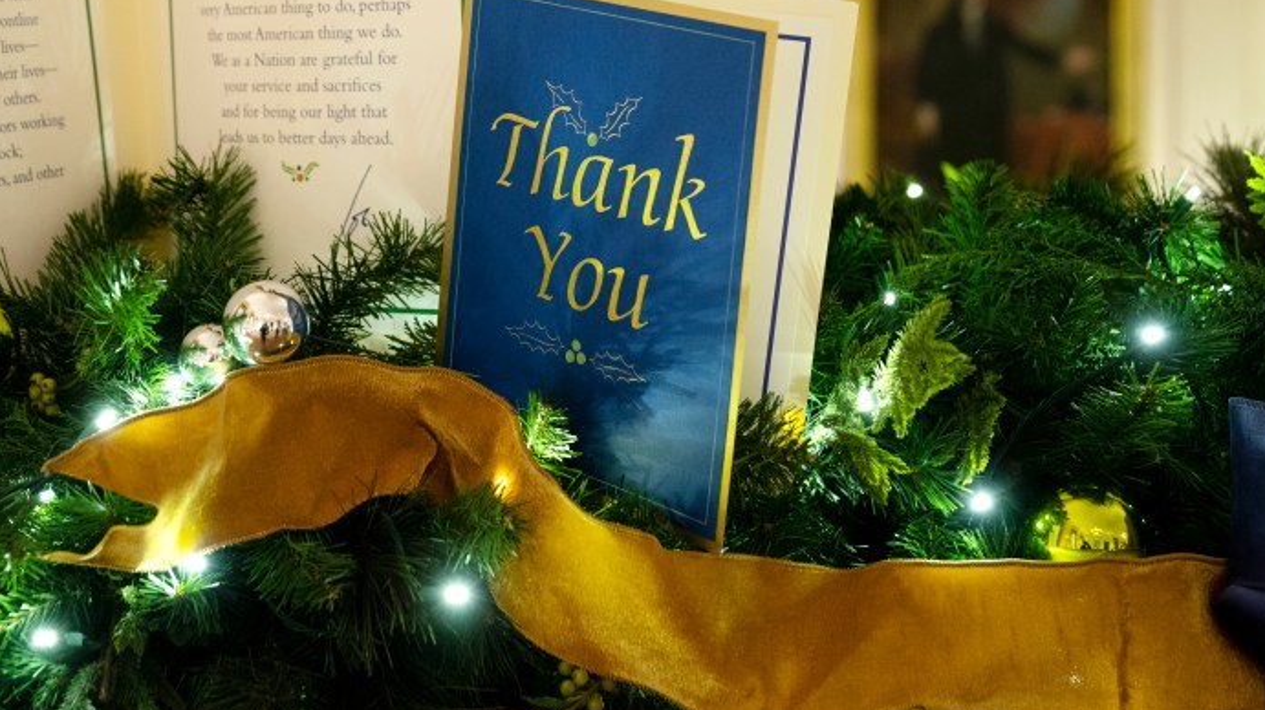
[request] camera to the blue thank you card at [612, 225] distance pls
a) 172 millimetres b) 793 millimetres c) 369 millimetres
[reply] b
